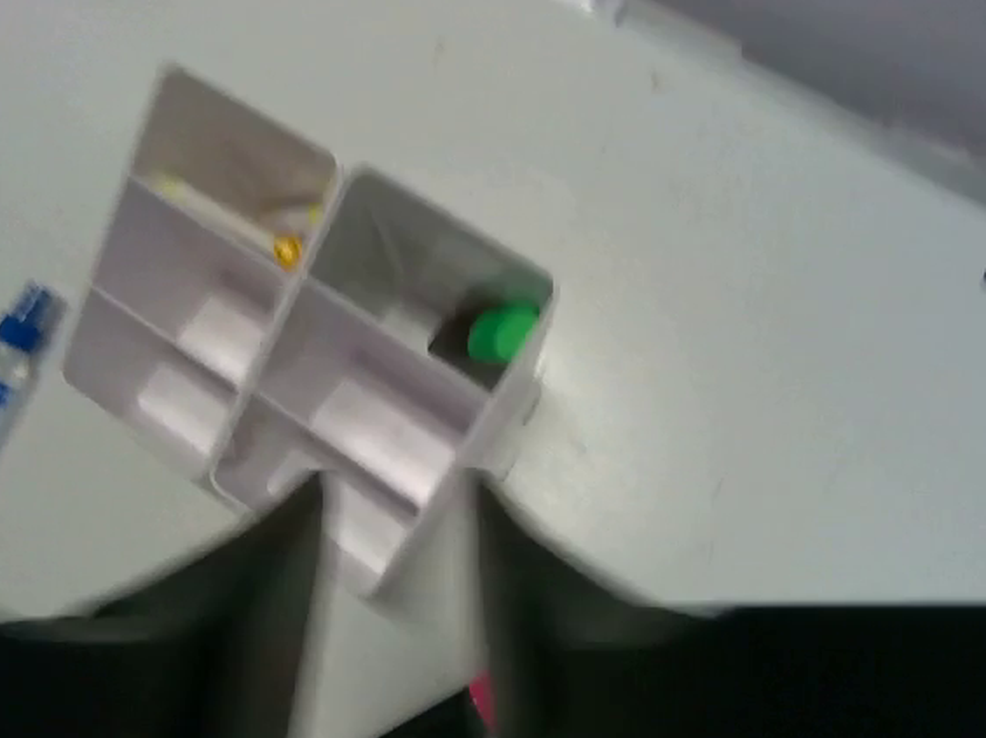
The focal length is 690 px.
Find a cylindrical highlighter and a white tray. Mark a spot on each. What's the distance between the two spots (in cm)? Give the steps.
Cylindrical highlighter: pixel (456, 724), depth ≈ 33.7 cm
White tray: pixel (259, 372), depth ≈ 29.5 cm
Gap across the image ≈ 19.3 cm
Depth gap = 33.7 − 29.5 = 4.2 cm
Total distance = √(gap across the image² + depth gap²) = √(19.3² + 4.2²) = 19.8 cm
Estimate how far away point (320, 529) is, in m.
0.137
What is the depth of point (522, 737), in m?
0.074
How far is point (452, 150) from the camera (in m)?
0.410
